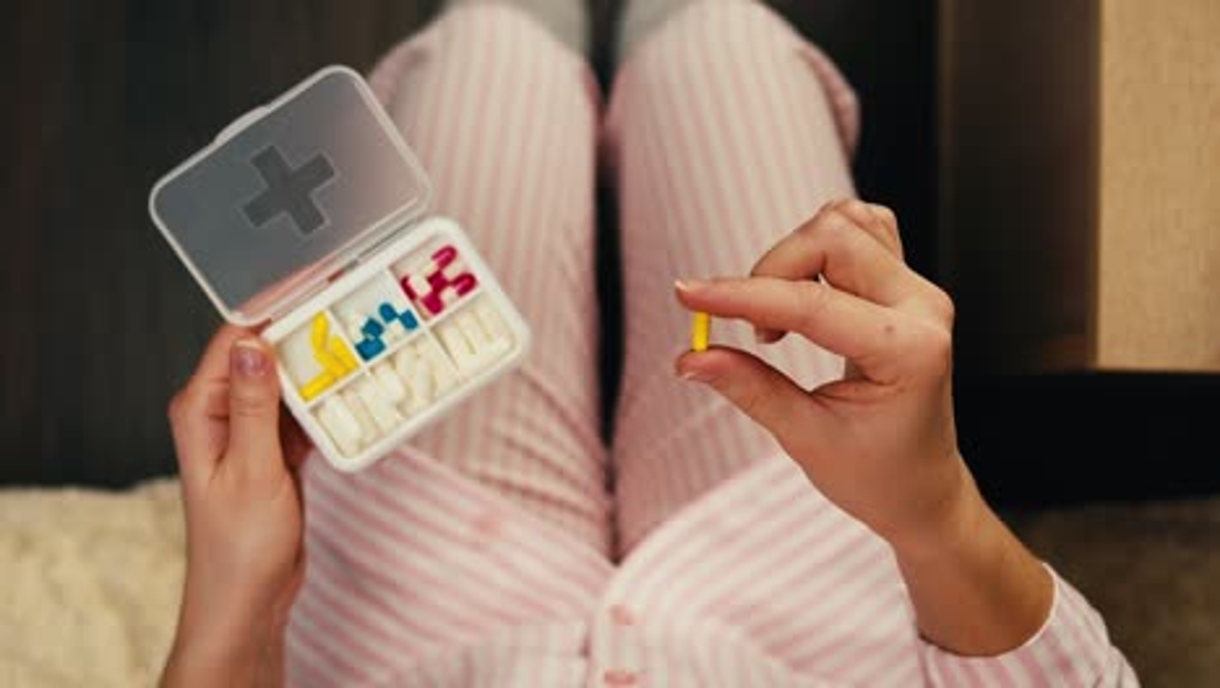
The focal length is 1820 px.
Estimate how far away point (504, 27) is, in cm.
78.8
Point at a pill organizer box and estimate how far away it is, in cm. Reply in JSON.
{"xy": [342, 267], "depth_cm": 66.4}
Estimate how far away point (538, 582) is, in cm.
70.8
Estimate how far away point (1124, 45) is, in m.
0.66
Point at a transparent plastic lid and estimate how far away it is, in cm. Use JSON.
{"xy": [290, 196], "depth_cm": 66.1}
